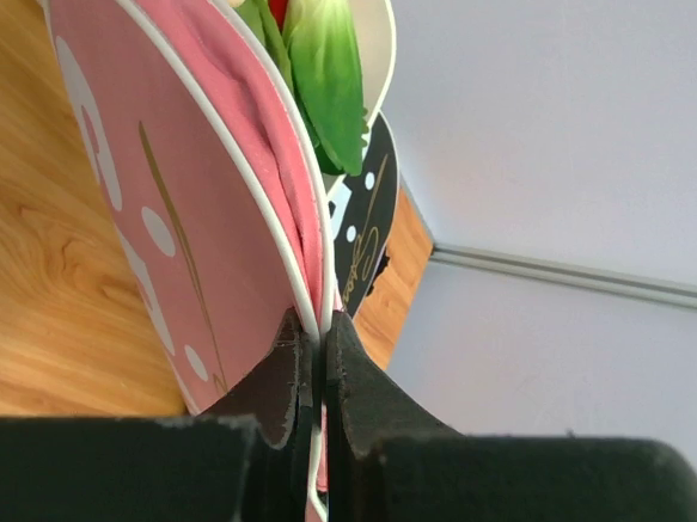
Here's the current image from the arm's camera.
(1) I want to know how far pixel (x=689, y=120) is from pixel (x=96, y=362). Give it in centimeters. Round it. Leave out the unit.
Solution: 59
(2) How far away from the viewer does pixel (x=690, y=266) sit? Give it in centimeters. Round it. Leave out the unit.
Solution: 75
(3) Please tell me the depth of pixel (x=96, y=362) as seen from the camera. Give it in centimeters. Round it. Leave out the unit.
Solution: 39
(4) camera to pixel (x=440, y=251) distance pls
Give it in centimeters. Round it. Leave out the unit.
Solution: 98
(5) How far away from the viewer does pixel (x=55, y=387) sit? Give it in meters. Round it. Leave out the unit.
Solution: 0.36
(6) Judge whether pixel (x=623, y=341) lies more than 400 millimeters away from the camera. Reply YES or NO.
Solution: YES
